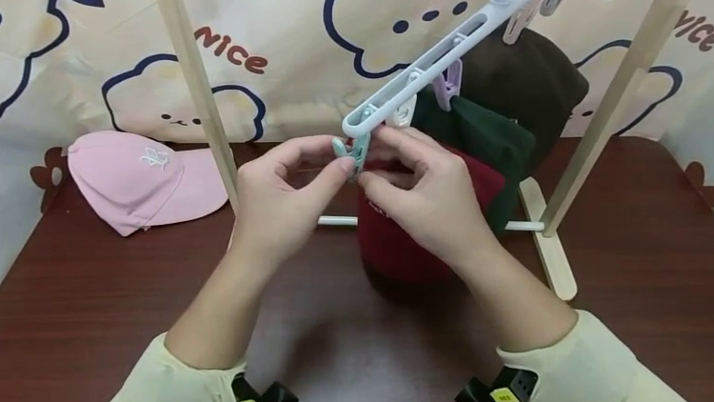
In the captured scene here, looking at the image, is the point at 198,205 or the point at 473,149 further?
the point at 198,205

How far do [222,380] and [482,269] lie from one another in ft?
0.705

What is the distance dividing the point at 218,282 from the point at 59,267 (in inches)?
15.30

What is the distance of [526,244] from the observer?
0.656 m

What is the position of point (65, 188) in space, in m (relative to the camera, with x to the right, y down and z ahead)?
(-0.458, -0.022, 0.698)

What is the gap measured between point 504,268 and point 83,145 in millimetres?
569

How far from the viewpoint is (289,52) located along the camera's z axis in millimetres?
563

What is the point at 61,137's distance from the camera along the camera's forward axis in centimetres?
66.8

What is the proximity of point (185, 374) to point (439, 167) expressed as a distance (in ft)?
0.826

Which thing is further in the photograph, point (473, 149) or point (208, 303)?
point (473, 149)

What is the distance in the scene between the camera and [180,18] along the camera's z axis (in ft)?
1.240

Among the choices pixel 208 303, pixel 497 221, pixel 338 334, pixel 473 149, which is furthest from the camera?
pixel 338 334

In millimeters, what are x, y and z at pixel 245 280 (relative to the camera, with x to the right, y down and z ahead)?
(-82, 64, 341)

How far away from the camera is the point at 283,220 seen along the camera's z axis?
338mm

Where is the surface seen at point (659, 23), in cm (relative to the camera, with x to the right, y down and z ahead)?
(25.6, -16.7, 37.8)

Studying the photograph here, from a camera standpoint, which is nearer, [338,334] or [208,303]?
[208,303]

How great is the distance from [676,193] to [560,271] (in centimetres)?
26.5

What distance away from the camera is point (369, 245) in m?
0.587

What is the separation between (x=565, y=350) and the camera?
0.339 m

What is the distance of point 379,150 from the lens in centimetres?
38.8

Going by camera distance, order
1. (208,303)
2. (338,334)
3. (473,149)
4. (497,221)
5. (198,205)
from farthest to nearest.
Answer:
1. (198,205)
2. (338,334)
3. (497,221)
4. (473,149)
5. (208,303)

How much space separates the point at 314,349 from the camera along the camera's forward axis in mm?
552

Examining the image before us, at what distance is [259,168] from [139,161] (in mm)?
356
